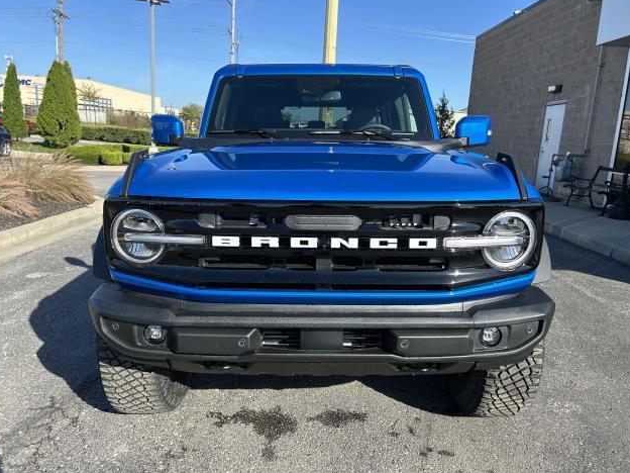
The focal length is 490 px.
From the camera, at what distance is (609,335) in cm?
404

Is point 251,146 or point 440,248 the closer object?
point 440,248

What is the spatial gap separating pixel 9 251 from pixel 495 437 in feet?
19.5

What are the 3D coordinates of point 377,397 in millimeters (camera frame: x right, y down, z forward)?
(369, 957, 2933)

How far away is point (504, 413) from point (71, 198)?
858 cm

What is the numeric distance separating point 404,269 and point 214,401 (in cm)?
147

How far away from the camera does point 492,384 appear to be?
2483 mm

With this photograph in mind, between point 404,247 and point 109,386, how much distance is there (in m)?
1.62

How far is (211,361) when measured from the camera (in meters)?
2.07

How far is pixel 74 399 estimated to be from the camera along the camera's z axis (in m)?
2.81

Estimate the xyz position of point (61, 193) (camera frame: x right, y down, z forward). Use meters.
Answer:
(-4.59, -0.78, 8.88)

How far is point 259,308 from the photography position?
1.99m

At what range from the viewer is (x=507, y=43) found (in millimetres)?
15891

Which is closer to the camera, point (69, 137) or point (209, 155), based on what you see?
point (209, 155)

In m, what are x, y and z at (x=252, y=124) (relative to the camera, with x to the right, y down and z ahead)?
(-0.43, -0.78, 3.43)

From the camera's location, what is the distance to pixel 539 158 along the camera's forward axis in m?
13.8

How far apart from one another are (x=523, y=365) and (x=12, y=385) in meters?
2.91

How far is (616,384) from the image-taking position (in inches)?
125

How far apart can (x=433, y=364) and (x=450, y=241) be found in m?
0.54

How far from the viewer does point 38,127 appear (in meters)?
24.0

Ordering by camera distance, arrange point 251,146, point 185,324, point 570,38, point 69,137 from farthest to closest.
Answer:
point 69,137
point 570,38
point 251,146
point 185,324

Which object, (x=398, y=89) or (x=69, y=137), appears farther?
(x=69, y=137)

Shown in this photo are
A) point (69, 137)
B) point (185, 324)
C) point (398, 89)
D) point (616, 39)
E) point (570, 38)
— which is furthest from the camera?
point (69, 137)
